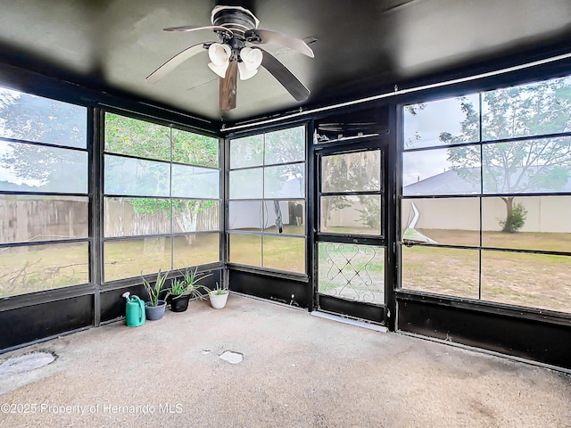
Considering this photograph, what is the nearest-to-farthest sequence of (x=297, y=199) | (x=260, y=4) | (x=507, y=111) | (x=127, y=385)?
(x=260, y=4) < (x=127, y=385) < (x=507, y=111) < (x=297, y=199)

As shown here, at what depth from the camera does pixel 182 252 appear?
4.57 m

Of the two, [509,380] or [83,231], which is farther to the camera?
[83,231]

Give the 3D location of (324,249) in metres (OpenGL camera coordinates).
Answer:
(0.51, -0.46, -4.11)

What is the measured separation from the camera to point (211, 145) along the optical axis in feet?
16.4

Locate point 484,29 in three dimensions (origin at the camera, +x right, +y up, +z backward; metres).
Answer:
(1.46, 1.36, -2.29)

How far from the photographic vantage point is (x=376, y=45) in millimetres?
2510

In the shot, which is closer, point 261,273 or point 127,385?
point 127,385

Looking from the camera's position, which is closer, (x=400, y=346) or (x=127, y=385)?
(x=127, y=385)

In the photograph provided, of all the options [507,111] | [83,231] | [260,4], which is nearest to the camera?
[260,4]

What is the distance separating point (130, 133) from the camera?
3.97 m

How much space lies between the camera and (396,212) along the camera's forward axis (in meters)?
3.48

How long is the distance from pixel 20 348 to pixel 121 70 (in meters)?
2.84

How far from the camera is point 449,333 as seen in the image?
3139 millimetres

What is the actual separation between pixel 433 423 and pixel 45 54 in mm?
4133

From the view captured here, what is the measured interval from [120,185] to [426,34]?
361 centimetres

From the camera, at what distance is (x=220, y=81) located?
2363 millimetres

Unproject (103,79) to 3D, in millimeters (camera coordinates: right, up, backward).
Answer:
(-1908, 1411, -3273)

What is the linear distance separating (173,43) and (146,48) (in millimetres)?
270

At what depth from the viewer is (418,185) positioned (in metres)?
3.40

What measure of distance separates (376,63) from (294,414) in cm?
292

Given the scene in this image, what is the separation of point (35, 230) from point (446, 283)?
426 centimetres

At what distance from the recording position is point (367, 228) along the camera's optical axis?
12.3ft
